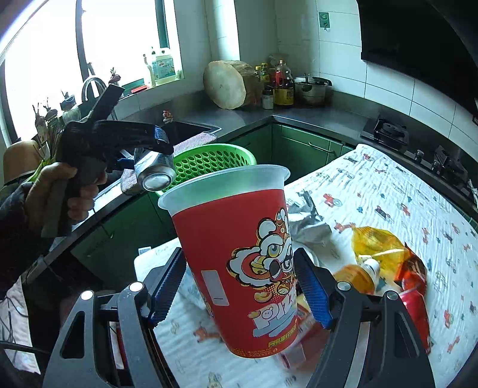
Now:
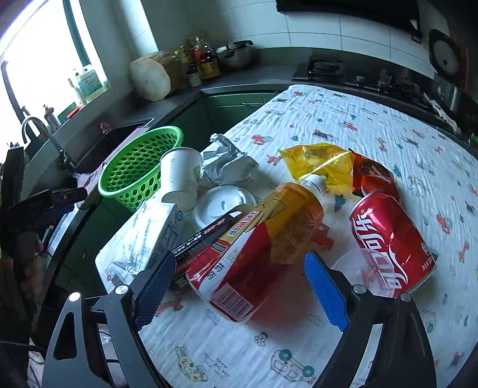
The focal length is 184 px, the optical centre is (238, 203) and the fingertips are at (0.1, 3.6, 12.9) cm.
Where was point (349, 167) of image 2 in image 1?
[399, 259]
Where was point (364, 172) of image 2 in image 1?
[408, 266]
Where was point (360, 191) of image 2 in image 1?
[400, 281]
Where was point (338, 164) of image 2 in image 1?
[393, 255]
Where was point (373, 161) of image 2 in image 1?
[416, 256]
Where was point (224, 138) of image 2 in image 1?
[308, 196]
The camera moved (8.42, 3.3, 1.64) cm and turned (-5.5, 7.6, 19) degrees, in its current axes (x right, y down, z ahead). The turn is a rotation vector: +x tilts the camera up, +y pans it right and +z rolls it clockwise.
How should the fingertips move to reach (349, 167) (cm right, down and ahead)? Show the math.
Match in image 1: (399, 259)
Lens distortion: too large to triangulate
Estimated depth: about 20.6 cm
Right of the camera: about 14.5 cm
Down from the camera: about -4.7 cm
Offset = (right, down, depth) - fingertips = (14.5, -4.7, 20.6) - (0.1, 3.6, 12.9) = (14.4, -8.3, 7.7) cm
Would closing now pinch that exact spot? no
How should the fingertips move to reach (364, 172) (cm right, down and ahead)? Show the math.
Match in image 1: (408, 266)
Lens distortion: too large to triangulate
Estimated depth: about 19.3 cm
Right of the camera: about 16.0 cm
Down from the camera: about -3.9 cm
Offset = (right, down, depth) - fingertips = (16.0, -3.9, 19.3) - (0.1, 3.6, 12.9) = (15.9, -7.5, 6.4) cm
Would closing now pinch that exact spot? no
